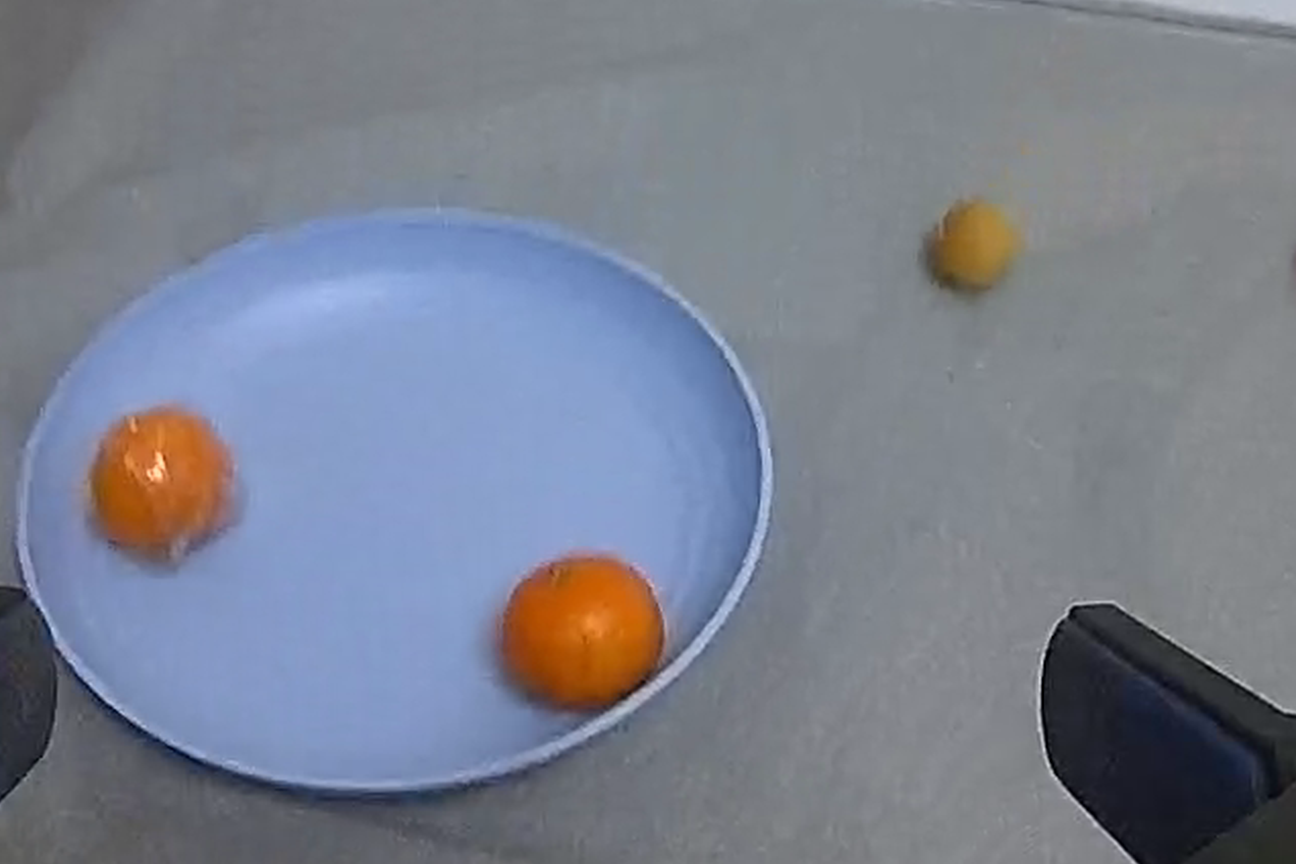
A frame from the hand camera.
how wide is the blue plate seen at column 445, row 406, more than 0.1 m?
Yes

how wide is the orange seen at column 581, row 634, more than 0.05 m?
No

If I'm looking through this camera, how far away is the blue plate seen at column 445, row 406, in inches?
17 in

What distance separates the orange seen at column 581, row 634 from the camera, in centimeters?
34 cm

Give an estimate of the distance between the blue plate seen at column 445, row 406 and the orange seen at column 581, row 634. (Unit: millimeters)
105 mm

